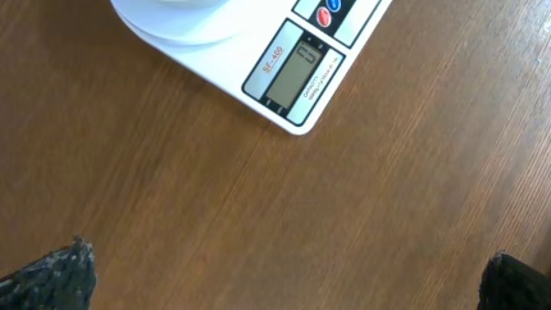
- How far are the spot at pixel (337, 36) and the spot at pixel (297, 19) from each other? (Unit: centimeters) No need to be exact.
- 3 centimetres
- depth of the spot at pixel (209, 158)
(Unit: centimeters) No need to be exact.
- 34 centimetres
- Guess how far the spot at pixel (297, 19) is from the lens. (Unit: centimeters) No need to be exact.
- 32 centimetres
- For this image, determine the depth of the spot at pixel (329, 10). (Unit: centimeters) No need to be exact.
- 32 centimetres
